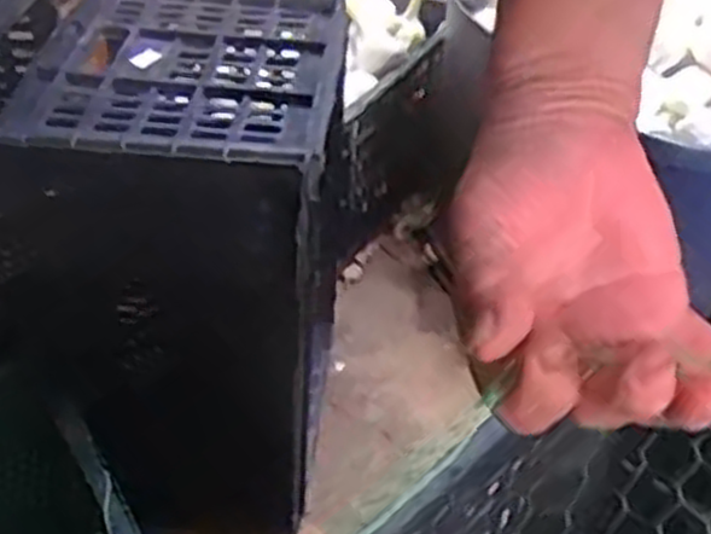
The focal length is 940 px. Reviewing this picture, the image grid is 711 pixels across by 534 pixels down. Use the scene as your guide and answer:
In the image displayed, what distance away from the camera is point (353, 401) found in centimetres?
112.3

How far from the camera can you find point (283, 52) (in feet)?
2.652

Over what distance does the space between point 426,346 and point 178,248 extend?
0.572 meters

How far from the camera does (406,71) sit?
130.1 cm

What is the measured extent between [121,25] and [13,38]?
175 millimetres

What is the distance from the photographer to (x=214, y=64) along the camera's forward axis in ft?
2.570

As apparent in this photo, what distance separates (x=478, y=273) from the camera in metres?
0.292

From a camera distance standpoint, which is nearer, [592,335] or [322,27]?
[592,335]

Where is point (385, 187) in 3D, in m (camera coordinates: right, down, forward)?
(0.044, -0.118, 1.415)

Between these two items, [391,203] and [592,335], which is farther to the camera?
[391,203]

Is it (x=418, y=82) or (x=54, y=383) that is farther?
(x=418, y=82)

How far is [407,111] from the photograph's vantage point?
1409 millimetres

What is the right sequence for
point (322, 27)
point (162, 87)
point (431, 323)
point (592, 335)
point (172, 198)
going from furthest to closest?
point (431, 323) > point (322, 27) > point (162, 87) > point (172, 198) > point (592, 335)

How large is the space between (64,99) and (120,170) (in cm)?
12.2

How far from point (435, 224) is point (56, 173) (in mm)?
822

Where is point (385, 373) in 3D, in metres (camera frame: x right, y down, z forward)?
(0.037, 0.132, 1.160)

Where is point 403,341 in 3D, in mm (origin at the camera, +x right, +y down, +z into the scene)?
(61, 95, 1206)

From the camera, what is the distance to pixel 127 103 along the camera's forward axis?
70.8 cm

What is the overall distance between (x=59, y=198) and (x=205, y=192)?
0.102m

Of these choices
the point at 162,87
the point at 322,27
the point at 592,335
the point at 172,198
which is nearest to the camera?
the point at 592,335

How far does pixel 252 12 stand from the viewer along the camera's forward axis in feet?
2.808

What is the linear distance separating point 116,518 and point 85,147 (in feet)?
0.862

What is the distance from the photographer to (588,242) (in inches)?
13.28
